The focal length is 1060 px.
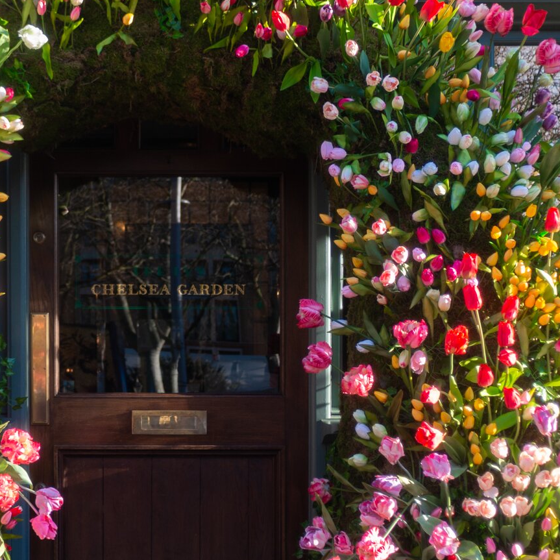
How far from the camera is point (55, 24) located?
4250 millimetres

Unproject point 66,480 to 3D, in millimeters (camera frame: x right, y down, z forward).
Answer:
(-1053, 983, 5254)

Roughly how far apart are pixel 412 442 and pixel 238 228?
1.48 metres

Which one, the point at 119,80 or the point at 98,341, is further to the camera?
the point at 98,341

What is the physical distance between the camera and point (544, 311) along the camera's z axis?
13.8 feet

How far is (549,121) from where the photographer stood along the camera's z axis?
15.0 ft

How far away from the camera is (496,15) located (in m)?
4.22

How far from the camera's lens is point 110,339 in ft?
17.3

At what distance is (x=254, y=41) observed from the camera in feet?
14.4

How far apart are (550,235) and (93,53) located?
6.47 ft

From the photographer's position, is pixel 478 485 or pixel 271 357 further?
pixel 271 357

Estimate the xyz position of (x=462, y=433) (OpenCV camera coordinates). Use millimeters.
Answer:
(694, 579, 4263)

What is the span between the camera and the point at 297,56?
14.3 feet

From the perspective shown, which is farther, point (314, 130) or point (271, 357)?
point (271, 357)

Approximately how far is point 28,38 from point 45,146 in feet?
3.34

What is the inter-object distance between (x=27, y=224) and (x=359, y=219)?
5.59ft

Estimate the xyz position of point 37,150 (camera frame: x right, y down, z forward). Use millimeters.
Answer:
(-1160, -618, 4963)

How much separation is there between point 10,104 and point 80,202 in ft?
3.62

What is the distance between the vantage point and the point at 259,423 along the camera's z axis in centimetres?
535

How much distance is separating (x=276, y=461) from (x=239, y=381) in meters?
0.43

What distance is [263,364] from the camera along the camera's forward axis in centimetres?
538
